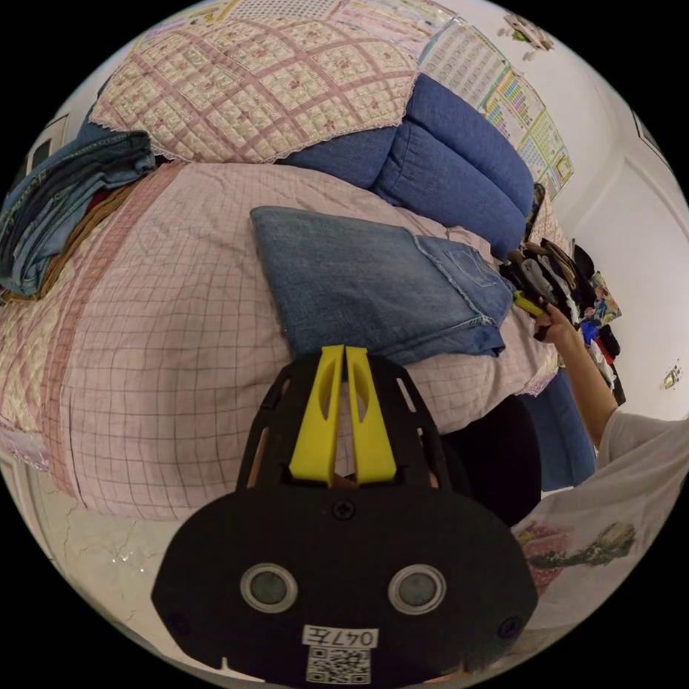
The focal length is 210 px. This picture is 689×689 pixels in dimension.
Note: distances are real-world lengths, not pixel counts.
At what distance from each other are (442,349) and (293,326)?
0.904 ft

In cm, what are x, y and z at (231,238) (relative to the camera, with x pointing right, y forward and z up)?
(-20.8, 32.4, 19.4)

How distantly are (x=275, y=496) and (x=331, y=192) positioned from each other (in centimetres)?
78.7

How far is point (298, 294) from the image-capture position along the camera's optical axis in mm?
292

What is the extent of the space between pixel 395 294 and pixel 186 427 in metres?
0.398

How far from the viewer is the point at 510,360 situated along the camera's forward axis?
1.633ft

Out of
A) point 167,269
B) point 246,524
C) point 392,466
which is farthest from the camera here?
point 167,269

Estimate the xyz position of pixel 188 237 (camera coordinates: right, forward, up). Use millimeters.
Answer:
(-288, 292, 198)

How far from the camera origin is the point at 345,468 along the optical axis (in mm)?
220

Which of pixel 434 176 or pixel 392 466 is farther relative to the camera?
pixel 434 176

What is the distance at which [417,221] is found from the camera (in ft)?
2.607

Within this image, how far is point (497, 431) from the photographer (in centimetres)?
35.5

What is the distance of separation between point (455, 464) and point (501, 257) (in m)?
1.542

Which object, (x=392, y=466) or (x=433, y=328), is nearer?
(x=392, y=466)

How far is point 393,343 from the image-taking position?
1.066ft

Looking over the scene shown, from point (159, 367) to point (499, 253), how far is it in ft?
5.739

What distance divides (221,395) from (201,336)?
8.0cm

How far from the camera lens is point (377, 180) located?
0.763m

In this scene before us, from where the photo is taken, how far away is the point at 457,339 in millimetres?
408

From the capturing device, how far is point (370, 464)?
6.4 cm

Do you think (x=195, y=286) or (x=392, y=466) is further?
(x=195, y=286)

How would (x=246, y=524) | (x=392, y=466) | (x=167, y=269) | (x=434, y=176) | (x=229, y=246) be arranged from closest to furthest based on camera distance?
(x=246, y=524)
(x=392, y=466)
(x=167, y=269)
(x=229, y=246)
(x=434, y=176)

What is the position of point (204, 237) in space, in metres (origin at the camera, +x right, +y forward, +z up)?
(-0.257, 0.306, 0.197)
